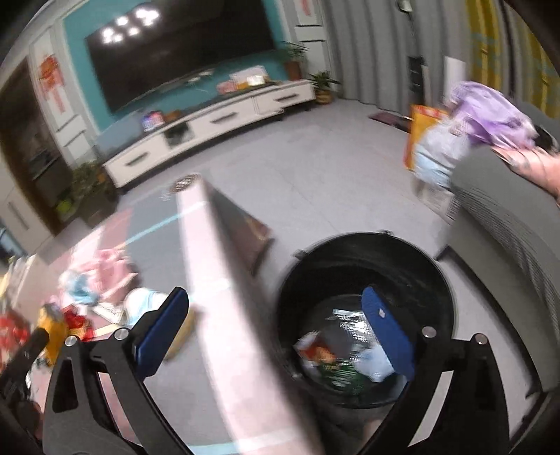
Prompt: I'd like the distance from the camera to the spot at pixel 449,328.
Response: 16.7 cm

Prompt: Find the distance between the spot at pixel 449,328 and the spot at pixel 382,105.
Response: 224.6 cm

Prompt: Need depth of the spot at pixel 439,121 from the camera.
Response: 63.6 cm

